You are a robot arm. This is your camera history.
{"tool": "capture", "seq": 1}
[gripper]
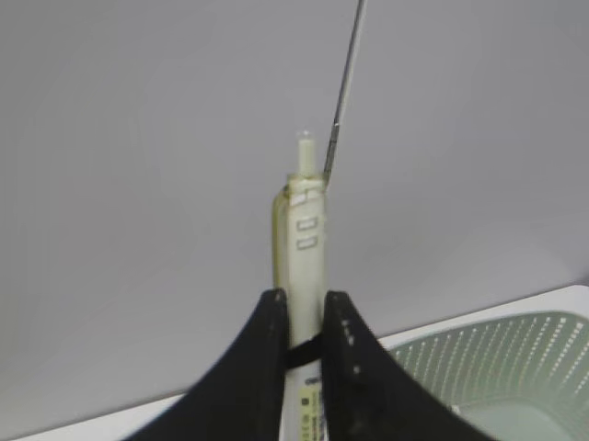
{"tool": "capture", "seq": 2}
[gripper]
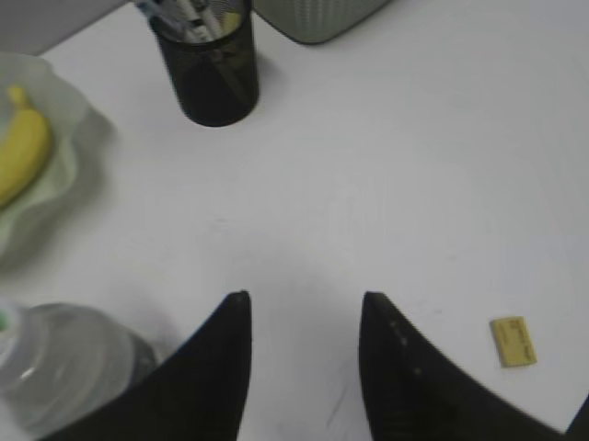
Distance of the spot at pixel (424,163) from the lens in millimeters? approx. 392 mm
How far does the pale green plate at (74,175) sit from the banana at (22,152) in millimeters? approx. 51 mm
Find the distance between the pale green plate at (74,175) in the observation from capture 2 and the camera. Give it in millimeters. approx. 360 mm
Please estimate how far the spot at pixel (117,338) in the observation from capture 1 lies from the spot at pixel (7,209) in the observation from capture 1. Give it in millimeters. approx. 118 mm
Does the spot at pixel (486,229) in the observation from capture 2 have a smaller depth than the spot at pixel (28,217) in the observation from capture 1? no
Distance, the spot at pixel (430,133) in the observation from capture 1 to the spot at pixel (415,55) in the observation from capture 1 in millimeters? approx. 61 mm
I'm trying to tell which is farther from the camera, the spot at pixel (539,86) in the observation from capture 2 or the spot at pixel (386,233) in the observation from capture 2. the spot at pixel (539,86) in the observation from capture 2
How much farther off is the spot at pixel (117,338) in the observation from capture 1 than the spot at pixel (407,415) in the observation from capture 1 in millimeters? approx. 238 mm
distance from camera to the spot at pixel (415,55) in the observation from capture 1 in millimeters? approx. 277 mm
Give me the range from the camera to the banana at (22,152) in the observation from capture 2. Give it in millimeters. approx. 370 mm
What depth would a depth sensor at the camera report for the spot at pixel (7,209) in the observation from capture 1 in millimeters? approx. 229 mm
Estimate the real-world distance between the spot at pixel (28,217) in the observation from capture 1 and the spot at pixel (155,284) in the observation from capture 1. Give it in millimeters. approx. 87 mm
